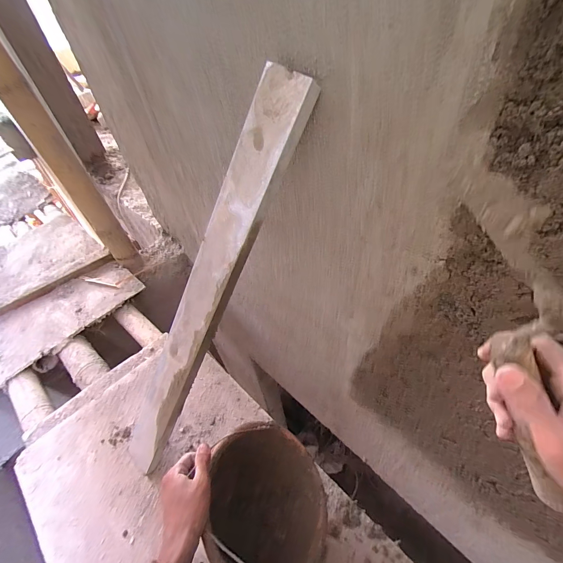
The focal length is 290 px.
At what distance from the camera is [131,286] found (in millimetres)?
1075

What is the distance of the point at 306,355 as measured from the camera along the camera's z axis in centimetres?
93.1

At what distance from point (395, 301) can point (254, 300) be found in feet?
1.898

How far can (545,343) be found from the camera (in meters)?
0.231

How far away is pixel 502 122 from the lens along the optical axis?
257 millimetres

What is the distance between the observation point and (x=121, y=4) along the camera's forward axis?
0.560m

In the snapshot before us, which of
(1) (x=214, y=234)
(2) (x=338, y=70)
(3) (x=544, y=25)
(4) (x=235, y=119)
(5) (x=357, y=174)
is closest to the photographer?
(3) (x=544, y=25)

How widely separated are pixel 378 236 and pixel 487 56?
230mm

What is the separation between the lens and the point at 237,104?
19.11 inches

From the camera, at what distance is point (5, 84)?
2.419 ft

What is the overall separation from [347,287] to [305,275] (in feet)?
0.393

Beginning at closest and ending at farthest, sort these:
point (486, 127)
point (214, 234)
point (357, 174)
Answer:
1. point (486, 127)
2. point (357, 174)
3. point (214, 234)

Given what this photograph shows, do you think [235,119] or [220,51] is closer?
[220,51]

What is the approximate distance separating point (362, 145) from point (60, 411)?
0.973 m

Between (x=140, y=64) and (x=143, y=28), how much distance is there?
9.0 cm

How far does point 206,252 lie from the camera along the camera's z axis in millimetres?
462

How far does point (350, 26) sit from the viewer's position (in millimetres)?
297

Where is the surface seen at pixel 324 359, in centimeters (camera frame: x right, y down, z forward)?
(12.6, 22.6, 84.0)

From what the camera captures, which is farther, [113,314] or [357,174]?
[113,314]

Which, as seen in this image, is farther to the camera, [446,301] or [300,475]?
[300,475]

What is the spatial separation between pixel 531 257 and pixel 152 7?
0.694 meters

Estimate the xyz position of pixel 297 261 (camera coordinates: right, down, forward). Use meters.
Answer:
(0.037, -0.044, 0.641)

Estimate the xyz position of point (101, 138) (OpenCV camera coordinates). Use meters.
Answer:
(-1.234, -0.983, 1.983)
